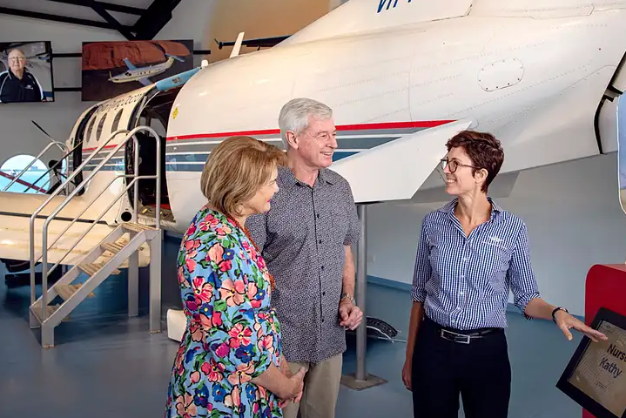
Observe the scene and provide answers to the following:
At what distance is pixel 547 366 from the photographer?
4.20 metres

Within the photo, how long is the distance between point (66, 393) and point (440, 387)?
3113 mm

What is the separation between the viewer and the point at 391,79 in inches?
142

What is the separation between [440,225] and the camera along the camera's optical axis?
1.99 m

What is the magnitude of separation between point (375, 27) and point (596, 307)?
2852mm

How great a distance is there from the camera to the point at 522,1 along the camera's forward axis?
10.2 ft

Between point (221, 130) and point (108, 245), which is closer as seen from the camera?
point (221, 130)

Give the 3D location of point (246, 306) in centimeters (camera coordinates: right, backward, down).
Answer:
(-17, -151, 26)

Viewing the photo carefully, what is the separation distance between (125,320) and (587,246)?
4.71m

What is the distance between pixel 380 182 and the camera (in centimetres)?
368

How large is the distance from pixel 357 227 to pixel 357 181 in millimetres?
1500

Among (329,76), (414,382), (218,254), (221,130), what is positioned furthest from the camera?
(221,130)

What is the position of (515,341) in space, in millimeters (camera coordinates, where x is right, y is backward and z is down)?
(1762, -4807, 1151)

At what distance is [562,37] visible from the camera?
290cm

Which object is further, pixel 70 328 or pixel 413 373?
pixel 70 328

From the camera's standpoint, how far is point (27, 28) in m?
13.6

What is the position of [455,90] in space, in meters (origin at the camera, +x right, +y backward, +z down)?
(0.87, -3.31, -0.72)

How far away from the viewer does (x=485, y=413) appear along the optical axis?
6.21 ft

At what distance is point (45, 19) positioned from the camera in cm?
1373

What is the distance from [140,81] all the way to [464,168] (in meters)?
12.6

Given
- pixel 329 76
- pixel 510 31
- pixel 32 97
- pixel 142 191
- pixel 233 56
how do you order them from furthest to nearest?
pixel 32 97
pixel 142 191
pixel 233 56
pixel 329 76
pixel 510 31

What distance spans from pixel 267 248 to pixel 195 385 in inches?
23.4

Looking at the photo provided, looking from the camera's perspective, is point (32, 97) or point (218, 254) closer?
point (218, 254)
